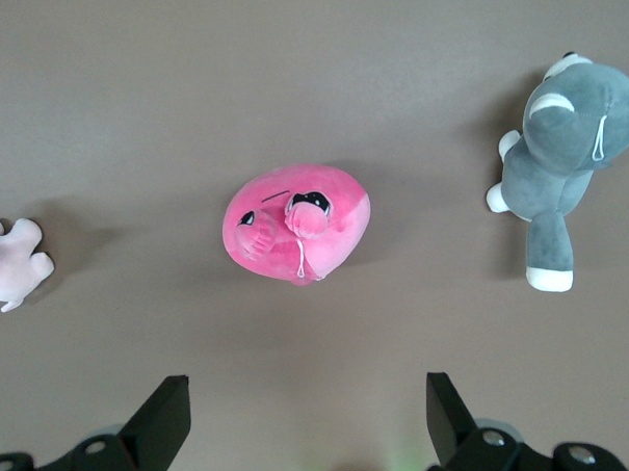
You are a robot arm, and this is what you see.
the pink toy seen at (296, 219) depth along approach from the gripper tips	241 mm
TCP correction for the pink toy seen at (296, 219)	25 mm to the left, 47 mm up
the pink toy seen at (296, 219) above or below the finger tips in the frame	above
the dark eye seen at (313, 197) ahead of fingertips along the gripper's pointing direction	257 mm
